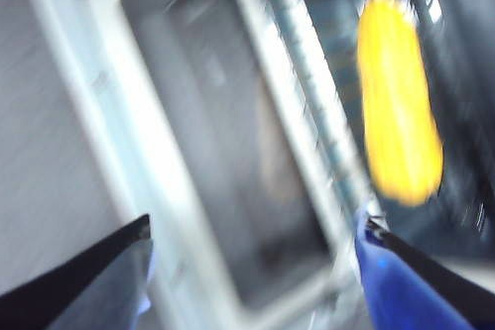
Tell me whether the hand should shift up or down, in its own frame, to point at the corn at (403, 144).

Down

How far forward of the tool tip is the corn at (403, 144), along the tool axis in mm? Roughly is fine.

144 mm

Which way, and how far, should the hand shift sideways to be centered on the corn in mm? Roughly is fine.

Right 91 mm

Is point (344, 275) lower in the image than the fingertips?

Yes

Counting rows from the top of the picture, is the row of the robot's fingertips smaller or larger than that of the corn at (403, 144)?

Larger

